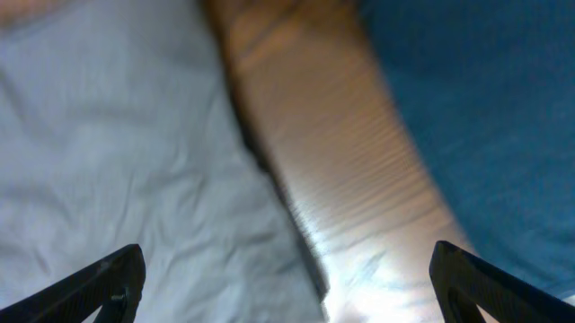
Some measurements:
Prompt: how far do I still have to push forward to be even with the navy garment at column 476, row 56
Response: 13 cm

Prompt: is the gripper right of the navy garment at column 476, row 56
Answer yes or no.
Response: no

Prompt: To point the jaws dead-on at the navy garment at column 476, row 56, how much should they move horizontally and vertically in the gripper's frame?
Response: 13 cm to the right; 5 cm up

